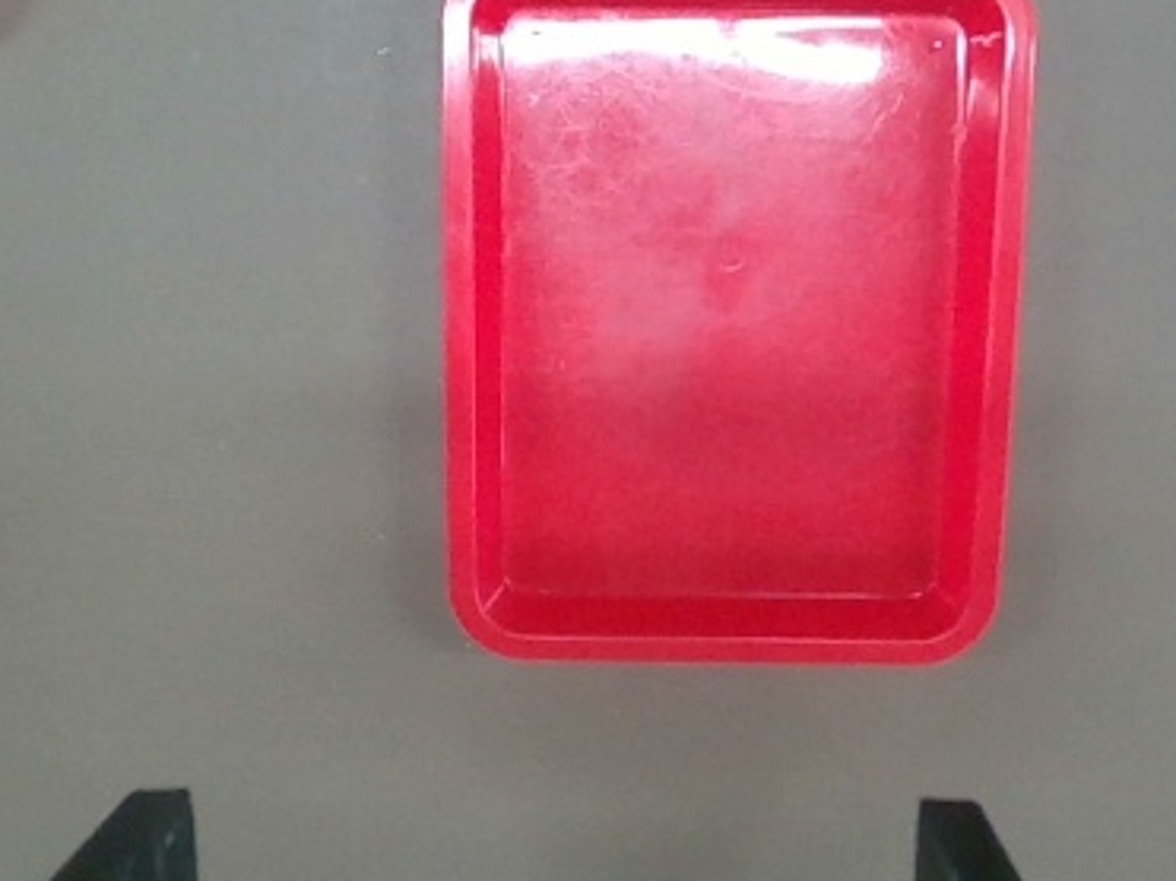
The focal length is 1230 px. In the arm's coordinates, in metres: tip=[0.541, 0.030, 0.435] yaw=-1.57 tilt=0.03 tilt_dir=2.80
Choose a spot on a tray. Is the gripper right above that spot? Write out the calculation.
Tray: at (736, 166)
Going straight down, the gripper lands at: (625, 374)
Offset right in the image ≈ 0.054 m
Offset up in the image ≈ 0.099 m
Image right, in the arm's axes = (cos(yaw), sin(yaw)) = (cos(-1.57), sin(-1.57)) = (0.001, -1.000)
Image up, in the arm's axes = (-sin(yaw), cos(yaw)) = (1.000, 0.001)
Move = offset right · image right + offset up · image up = 0.054 · (0.001, -1.000) + 0.099 · (1.000, 0.001) = (0.099, -0.054) m
Target = tip + move = (0.541, 0.030) + (0.099, -0.054) = (0.640, -0.024) m
Distance to move = √(0.099² + (-0.054)²) = 0.113 m
Lined up (within 0.02 m)? 0.113 ≥ 0.02, so no
